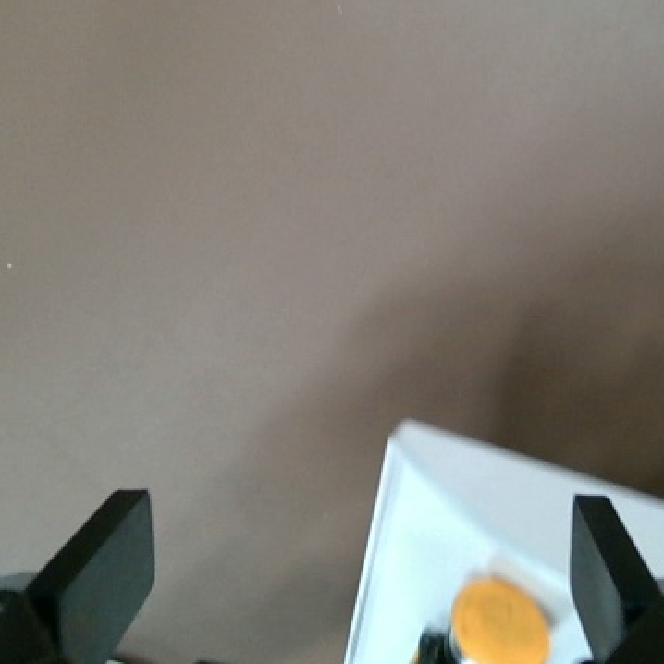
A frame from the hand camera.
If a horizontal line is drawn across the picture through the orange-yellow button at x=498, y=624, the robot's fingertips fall above it.
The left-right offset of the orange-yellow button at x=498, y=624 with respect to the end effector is 41 millimetres right.
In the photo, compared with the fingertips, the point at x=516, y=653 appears lower.
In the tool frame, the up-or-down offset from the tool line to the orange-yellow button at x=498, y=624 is 82 millimetres down.
